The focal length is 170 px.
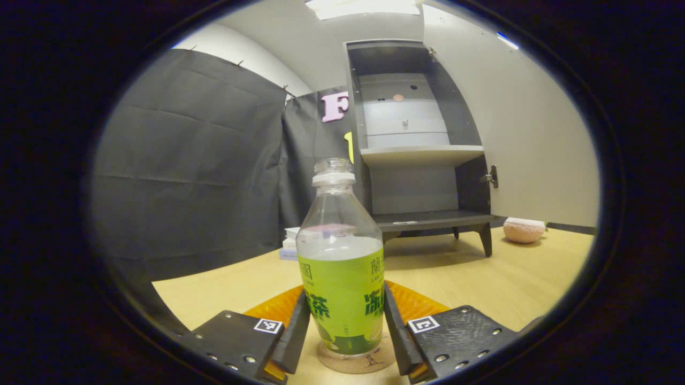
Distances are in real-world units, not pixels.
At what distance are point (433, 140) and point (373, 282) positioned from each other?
2.418 ft

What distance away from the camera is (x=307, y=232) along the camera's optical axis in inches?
4.36

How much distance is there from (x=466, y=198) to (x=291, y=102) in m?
1.552

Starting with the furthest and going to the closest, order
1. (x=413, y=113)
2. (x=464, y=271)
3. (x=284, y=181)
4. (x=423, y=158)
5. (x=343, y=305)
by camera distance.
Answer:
(x=284, y=181)
(x=413, y=113)
(x=423, y=158)
(x=464, y=271)
(x=343, y=305)

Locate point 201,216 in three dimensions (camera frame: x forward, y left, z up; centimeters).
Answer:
(64.3, 70.7, -12.4)

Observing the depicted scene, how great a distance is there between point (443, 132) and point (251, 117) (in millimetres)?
1217

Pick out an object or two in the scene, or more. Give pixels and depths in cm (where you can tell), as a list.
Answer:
- clear bottle (341, 252)
- plush toy (523, 230)
- round cork coaster (356, 361)
- grey cabinet (423, 155): 41.9 cm
- open door (514, 133)

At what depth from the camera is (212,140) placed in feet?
2.368

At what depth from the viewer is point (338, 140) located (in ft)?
3.678

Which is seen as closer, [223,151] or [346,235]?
[346,235]

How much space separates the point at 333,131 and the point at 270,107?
63.4 cm

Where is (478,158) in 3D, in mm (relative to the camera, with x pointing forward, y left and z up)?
(373, -402, 122)

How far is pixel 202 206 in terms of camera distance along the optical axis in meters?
0.655

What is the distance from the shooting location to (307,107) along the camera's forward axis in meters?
1.243

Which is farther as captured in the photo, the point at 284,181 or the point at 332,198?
the point at 284,181

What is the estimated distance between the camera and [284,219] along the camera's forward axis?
3.566 ft

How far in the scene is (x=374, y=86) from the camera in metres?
0.706

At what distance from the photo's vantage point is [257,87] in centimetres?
103.8
